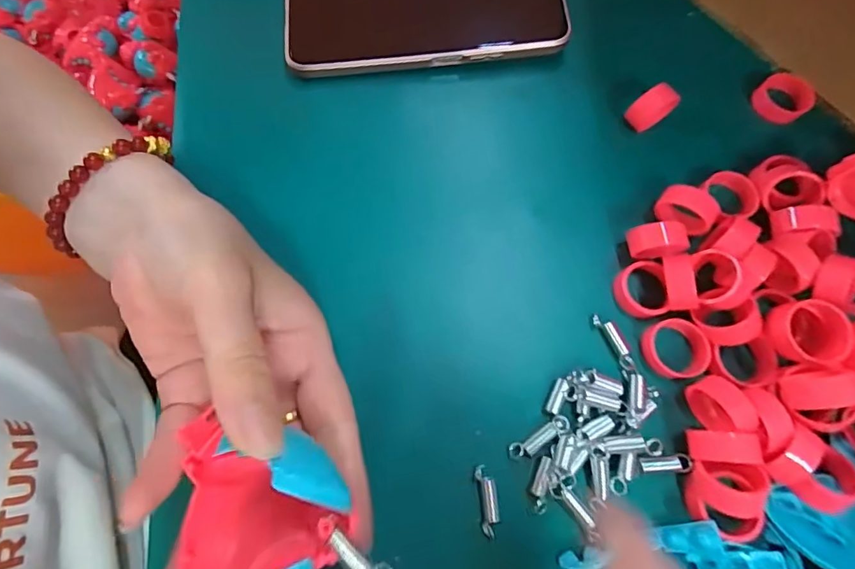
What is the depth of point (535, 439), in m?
0.216
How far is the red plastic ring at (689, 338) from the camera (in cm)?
23.0
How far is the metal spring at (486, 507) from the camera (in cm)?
21.0
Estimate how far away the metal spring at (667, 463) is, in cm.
21.4
